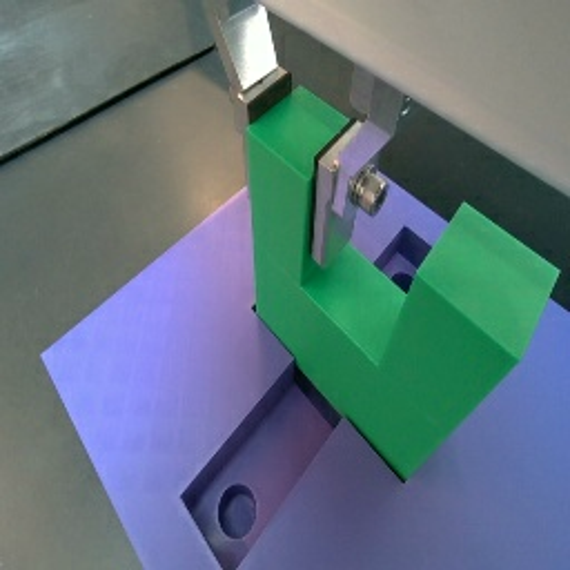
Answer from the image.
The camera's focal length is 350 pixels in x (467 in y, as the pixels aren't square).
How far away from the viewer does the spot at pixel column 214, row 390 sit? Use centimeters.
About 17.8 centimeters.
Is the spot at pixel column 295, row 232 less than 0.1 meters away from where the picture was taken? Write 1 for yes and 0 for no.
0
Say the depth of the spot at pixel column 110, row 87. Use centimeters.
38.9 centimeters or so.
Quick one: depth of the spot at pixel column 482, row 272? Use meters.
Roughly 0.099 meters from the viewpoint.
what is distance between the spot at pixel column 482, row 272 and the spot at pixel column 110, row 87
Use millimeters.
Best guess: 415 millimeters.
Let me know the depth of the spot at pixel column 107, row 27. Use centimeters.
Looks like 39.0 centimeters.
